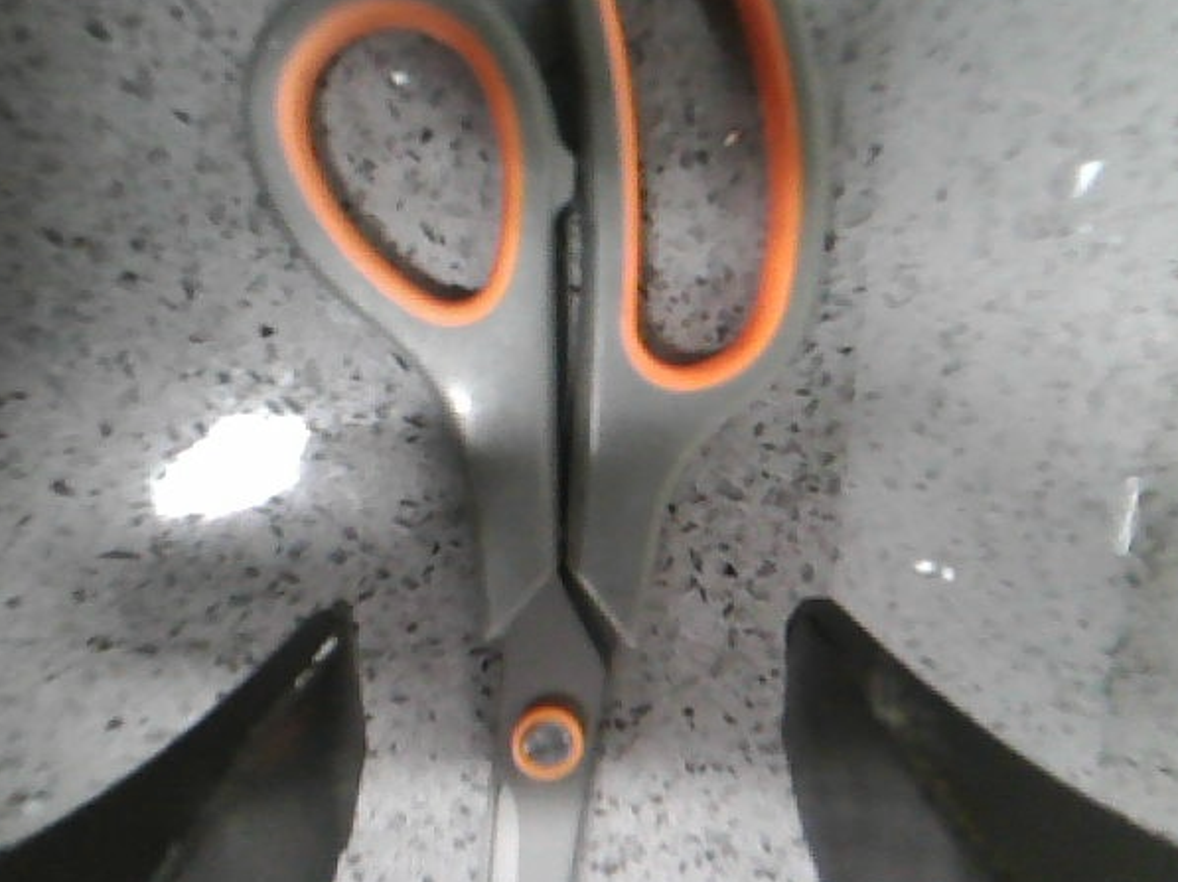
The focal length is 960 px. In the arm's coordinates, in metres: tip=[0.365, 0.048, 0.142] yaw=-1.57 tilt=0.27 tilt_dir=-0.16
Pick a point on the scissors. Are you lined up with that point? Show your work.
Scissors: at (565, 561)
Where the gripper would land: (572, 615)
Gap right in the picture ~ -0.001 m
Gap up in the picture ~ 0.008 m
Picture right, in the arm's axes = (cos(yaw), sin(yaw)) = (cos(-1.57), sin(-1.57)) = (0.001, -1.000)
Picture up, in the arm's axes = (-sin(yaw), cos(yaw)) = (1.000, 0.001)
Move = gap right * picture right + gap up * picture up = -0.001 * (0.001, -1.000) + 0.008 * (1.000, 0.001) = (0.008, 0.001) m
Target = tip + move = (0.365, 0.048) + (0.008, 0.001) = (0.373, 0.049) m
Distance to move = sqrt(0.008**2 + 0.001**2) = 0.008 m
Lined up (within 0.02 m)? 0.008 < 0.02, so yes
